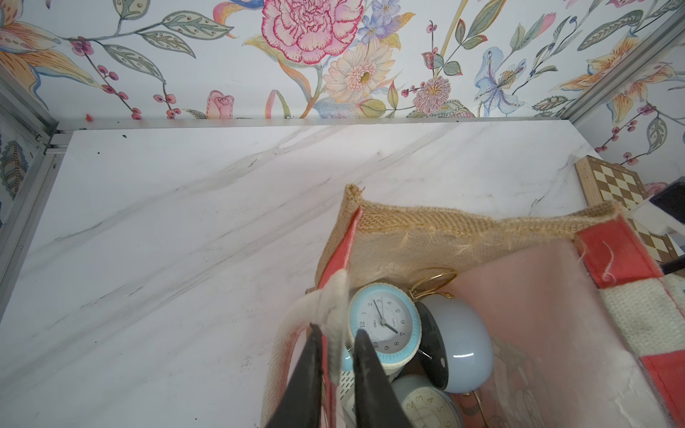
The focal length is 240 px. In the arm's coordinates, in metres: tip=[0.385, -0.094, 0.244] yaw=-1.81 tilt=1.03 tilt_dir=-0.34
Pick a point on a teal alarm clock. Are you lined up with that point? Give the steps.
Teal alarm clock: pixel (384, 312)
Spot straight below the gripper: (339, 344)
Offset right in the image ≈ 0.076 m
Offset up in the image ≈ 0.039 m
Image right, in the arm's axes = (cos(yaw), sin(yaw)) = (cos(-1.81), sin(-1.81)) = (-0.237, -0.972)
Image up, in the arm's axes = (-sin(yaw), cos(yaw)) = (0.972, -0.237)
Move = offset right × image right + offset up × image up = 0.076 × (-0.237, -0.972) + 0.039 × (0.972, -0.237) = (0.020, -0.083) m
New position = tip + move = (0.385, -0.094) + (0.020, -0.083) = (0.405, -0.177) m
Length of the move = √(0.020² + (-0.083)²) = 0.085 m
Lined up (within 0.02 m)? 0.085 ≥ 0.02, so no
